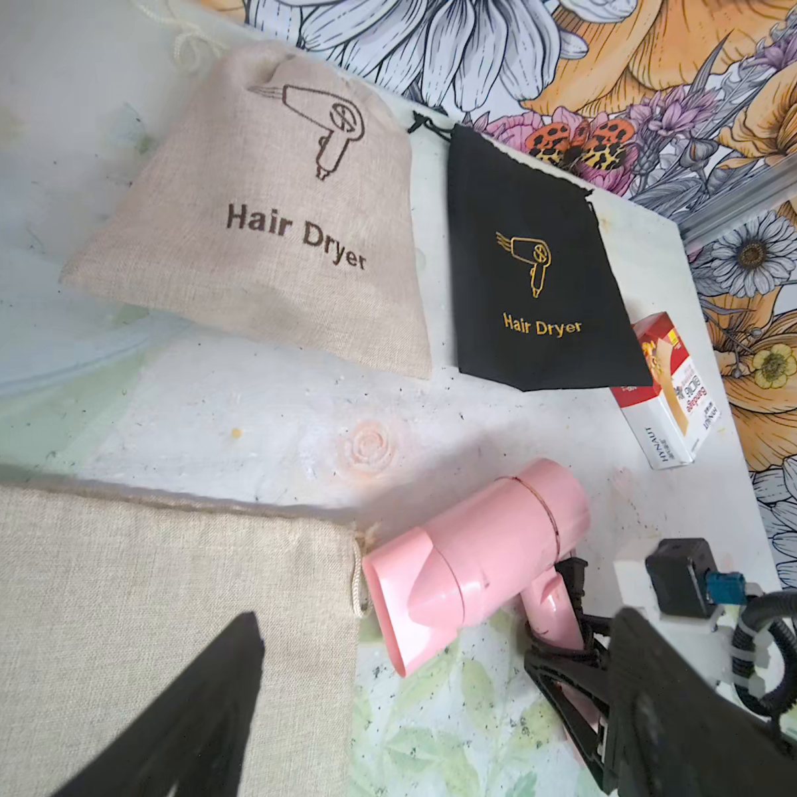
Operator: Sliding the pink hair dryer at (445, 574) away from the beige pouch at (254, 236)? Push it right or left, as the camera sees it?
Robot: right
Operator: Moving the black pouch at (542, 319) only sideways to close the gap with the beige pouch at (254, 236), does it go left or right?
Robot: left
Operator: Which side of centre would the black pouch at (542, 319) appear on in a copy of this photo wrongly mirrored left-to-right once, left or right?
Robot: left
